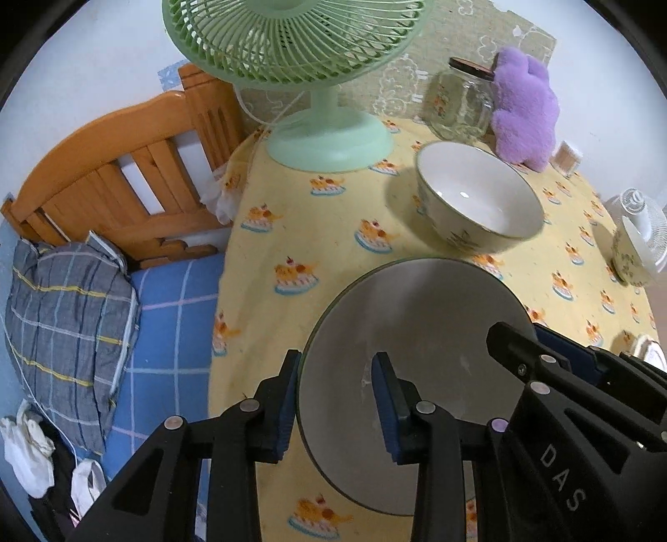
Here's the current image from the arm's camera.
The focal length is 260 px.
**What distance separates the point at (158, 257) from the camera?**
0.619 m

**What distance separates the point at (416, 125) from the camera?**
0.345 m

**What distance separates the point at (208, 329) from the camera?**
0.476 m

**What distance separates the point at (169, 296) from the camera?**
0.516 m

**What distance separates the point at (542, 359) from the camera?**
0.069 m

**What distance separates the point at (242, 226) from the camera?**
0.233 m

